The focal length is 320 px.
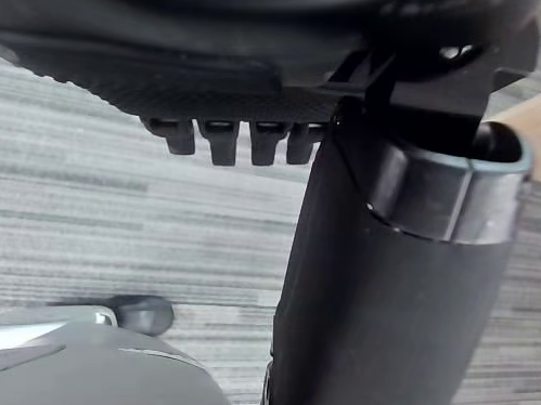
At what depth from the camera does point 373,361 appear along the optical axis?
5.0cm

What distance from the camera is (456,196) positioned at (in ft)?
0.133

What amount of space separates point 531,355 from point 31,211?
3.600 feet

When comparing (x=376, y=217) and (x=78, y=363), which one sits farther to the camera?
(x=78, y=363)

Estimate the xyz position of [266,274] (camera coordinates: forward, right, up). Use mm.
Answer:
(616, -10, -138)

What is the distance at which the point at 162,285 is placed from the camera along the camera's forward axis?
0.558 metres

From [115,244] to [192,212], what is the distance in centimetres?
13.7

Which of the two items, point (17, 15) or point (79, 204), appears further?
point (79, 204)

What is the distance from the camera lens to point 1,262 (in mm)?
496

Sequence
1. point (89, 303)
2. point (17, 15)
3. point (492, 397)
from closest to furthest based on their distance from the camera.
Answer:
1. point (17, 15)
2. point (89, 303)
3. point (492, 397)

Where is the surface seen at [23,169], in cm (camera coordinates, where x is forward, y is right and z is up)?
(52.5, -39.9, 5.3)

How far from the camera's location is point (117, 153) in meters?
0.572

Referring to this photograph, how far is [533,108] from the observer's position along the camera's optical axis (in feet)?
1.988

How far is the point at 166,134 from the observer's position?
12.5cm

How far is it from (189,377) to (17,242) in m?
0.512

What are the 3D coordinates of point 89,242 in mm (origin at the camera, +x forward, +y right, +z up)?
(535, -300, -66)

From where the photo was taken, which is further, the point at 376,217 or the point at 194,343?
the point at 194,343

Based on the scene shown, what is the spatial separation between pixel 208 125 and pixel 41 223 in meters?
0.536

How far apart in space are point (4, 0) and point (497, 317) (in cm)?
96.1

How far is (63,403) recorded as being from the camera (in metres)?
0.104

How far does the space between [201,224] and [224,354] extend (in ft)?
0.774

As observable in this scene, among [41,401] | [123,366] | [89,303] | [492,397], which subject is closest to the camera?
[41,401]

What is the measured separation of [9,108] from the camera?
1.752 feet
